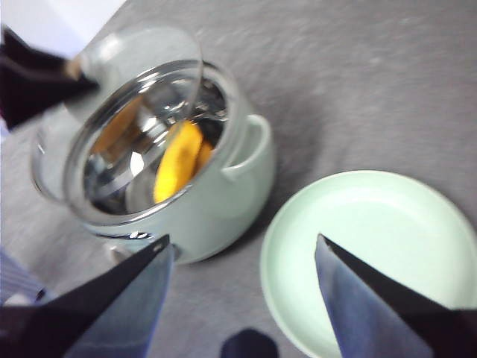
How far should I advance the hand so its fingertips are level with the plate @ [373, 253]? Moving straight along its axis, the tool tip reaches the level of the plate @ [373, 253] after 177 mm.
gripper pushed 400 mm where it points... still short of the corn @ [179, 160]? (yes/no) No
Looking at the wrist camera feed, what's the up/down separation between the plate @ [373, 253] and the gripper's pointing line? In the eye-in-hand camera, the up/down gap between the gripper's aim and the plate @ [373, 253] is 125 mm down.
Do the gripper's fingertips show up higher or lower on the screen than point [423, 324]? In the photo, the gripper's fingertips appear higher than point [423, 324].
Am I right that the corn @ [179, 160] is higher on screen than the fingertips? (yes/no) Yes.
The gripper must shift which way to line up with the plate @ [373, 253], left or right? To grasp the plate @ [373, 253], the jaws have to slide right.
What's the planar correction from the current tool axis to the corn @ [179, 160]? In the gripper's own frame, pointing the fingers straight at the corn @ [179, 160] calls for a shift of 81 mm left and 60 mm down.
